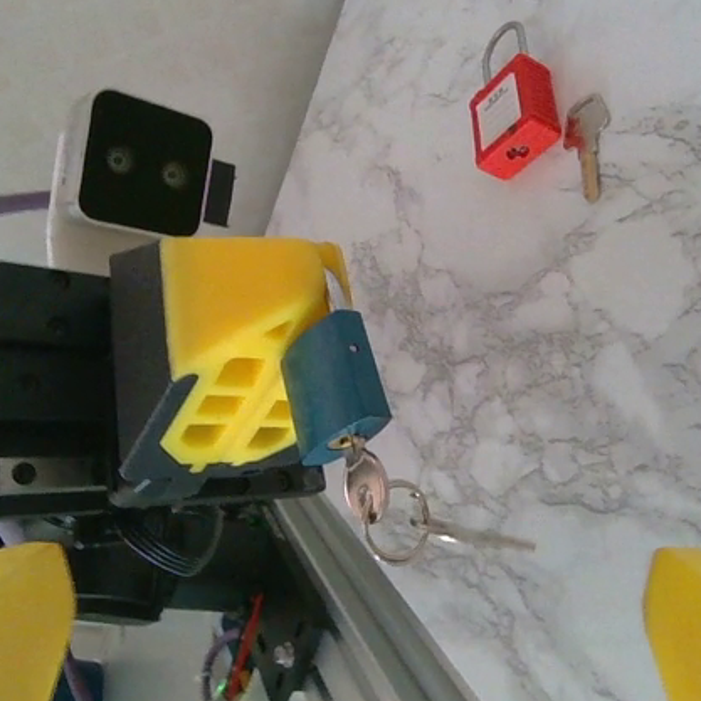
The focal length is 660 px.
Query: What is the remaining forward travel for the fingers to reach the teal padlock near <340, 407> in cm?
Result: 4.2
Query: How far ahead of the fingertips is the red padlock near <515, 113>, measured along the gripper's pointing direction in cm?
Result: 24.9
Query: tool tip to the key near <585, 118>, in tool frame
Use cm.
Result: 10.0 right; 3.3 up; 23.5 forward
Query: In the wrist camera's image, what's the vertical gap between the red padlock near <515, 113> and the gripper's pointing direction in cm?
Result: 3.3 up
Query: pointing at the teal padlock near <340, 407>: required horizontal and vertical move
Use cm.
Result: 0.3 left; 0.2 up
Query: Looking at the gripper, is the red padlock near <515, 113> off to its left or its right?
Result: right
